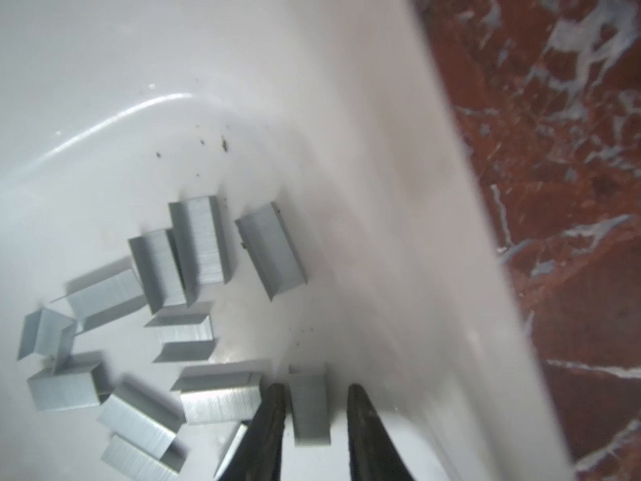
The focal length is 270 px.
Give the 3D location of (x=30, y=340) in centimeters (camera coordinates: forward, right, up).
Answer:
(9.0, -10.0, -3.2)

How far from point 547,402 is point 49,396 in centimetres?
17.8

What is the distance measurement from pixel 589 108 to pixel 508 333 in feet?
0.229

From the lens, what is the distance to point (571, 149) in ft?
0.280

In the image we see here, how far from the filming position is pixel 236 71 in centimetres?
7.6

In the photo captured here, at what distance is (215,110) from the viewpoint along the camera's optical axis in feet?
0.255

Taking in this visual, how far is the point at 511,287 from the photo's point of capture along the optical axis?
9.2cm

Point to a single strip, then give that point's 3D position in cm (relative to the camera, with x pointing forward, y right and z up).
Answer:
(309,410), at (9.5, -0.4, -5.6)

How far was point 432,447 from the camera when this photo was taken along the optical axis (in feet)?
0.308

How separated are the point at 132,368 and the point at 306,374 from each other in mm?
60

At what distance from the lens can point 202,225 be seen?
3.19 inches

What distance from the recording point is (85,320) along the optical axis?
8.8 centimetres

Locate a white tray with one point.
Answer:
(395, 209)

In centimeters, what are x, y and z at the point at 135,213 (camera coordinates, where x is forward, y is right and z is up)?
(8.2, -5.8, 0.8)

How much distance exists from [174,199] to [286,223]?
35 millimetres

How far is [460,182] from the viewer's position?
8.5 centimetres
